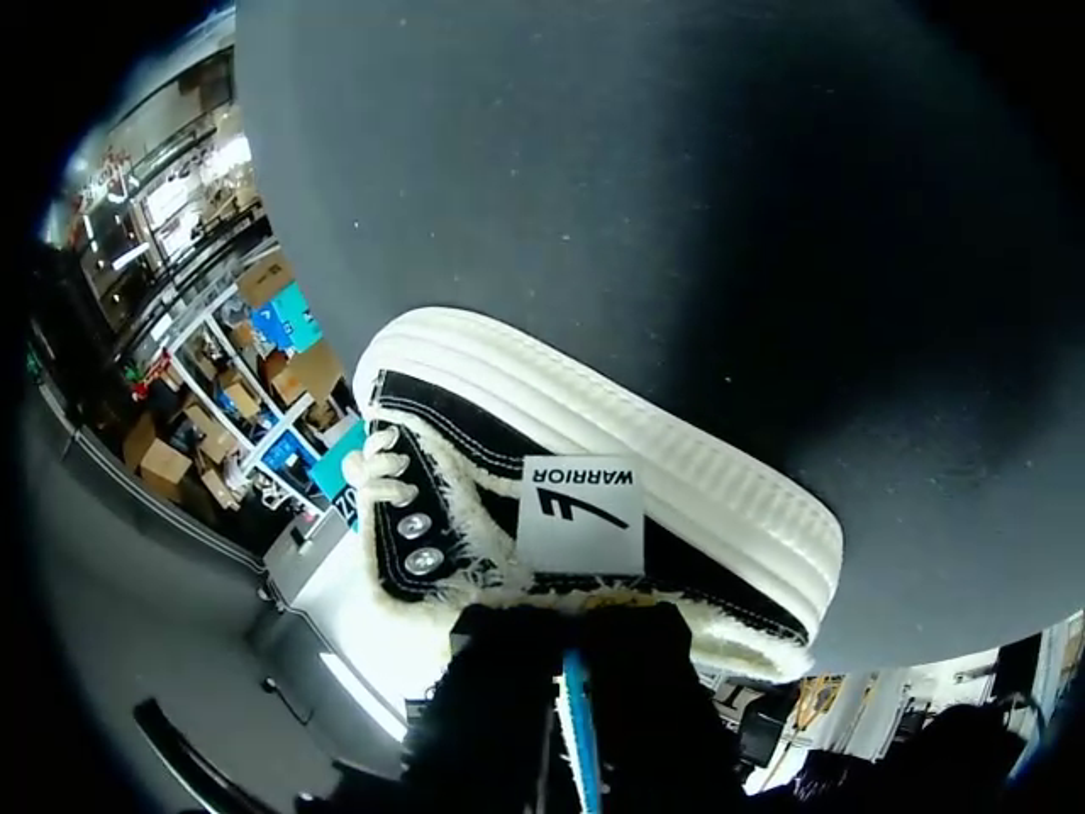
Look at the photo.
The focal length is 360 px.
Which side of the thick white ribbed sole is the inner side, facing the shoe, in the image, right or left?
=> Left
After mirroring the image top-to-bottom, is the thick white ribbed sole on the left or right side?
=> Right
